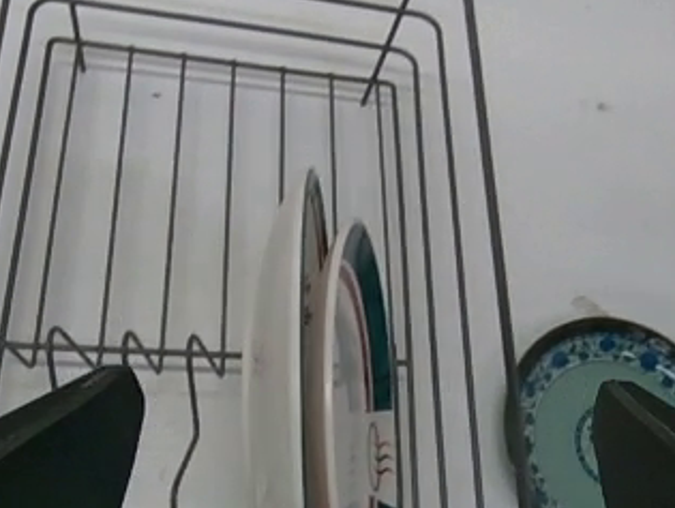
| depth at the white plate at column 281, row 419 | 27 centimeters |
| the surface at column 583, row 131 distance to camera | 59 centimeters |
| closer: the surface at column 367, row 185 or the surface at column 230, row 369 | The surface at column 230, row 369 |
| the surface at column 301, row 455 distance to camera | 26 centimeters |
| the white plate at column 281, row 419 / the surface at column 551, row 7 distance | 48 centimeters |
